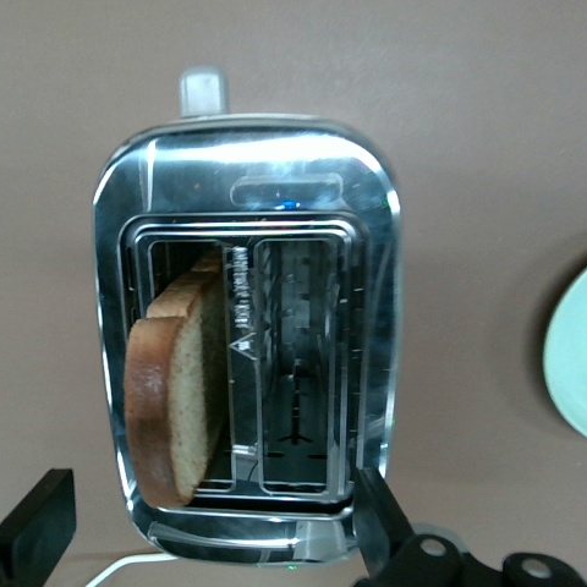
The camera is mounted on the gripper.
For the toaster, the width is 150 millimetres.
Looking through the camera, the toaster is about 213 millimetres away.
